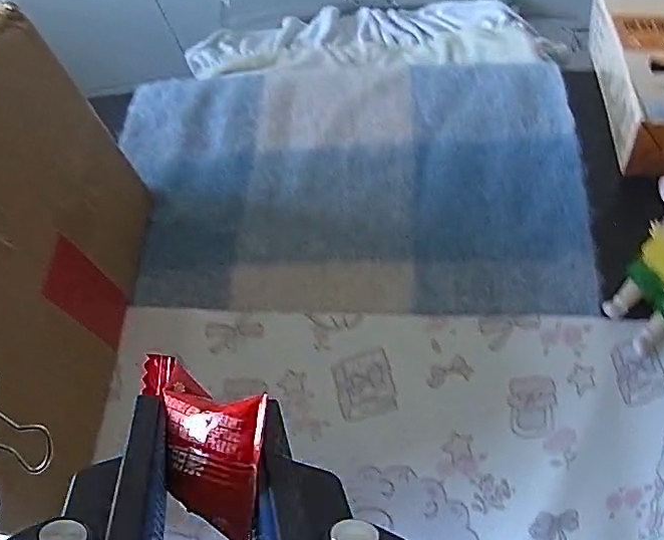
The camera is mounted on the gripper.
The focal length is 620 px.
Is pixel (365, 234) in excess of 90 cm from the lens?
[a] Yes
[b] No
b
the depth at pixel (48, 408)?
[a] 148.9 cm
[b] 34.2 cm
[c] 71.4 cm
b
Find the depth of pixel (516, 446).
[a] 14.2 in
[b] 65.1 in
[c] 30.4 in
a
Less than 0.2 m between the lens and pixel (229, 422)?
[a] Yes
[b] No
a
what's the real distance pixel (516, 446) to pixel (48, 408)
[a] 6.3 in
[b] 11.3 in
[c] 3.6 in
b
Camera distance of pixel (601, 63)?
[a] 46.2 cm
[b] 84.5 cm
a
